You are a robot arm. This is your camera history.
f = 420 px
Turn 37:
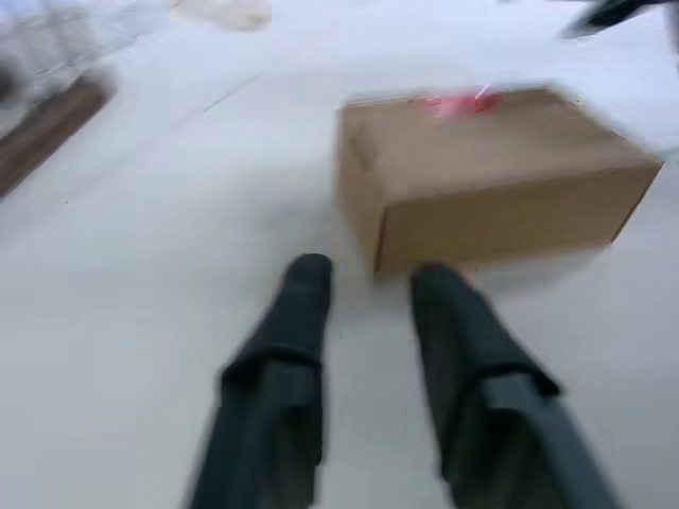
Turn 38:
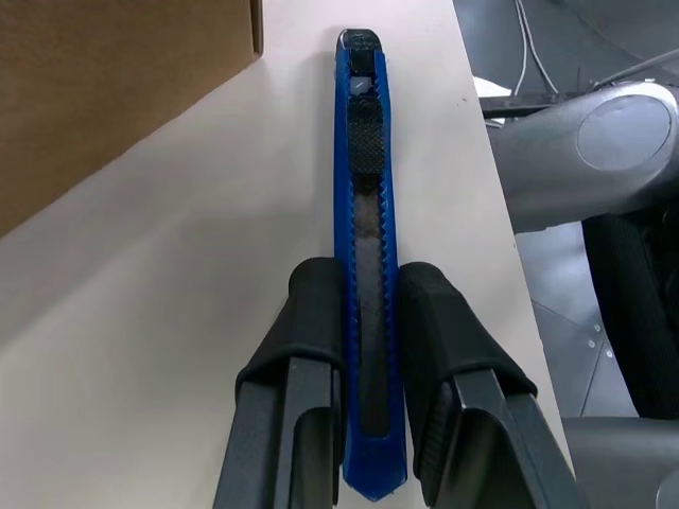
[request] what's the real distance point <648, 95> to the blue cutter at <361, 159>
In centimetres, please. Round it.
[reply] 26
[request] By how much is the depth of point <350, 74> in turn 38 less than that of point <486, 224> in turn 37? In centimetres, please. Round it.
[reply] 8
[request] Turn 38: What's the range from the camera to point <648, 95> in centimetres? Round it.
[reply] 27
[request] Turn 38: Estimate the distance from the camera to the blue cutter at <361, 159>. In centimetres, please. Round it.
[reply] 11
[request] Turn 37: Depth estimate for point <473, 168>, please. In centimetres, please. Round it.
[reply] 20
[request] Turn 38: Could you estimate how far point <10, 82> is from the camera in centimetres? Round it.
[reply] 8
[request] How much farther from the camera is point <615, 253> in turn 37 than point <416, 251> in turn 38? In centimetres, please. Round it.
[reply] 13
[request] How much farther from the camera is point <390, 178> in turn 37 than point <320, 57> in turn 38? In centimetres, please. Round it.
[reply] 5
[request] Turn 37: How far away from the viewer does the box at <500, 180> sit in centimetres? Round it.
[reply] 20
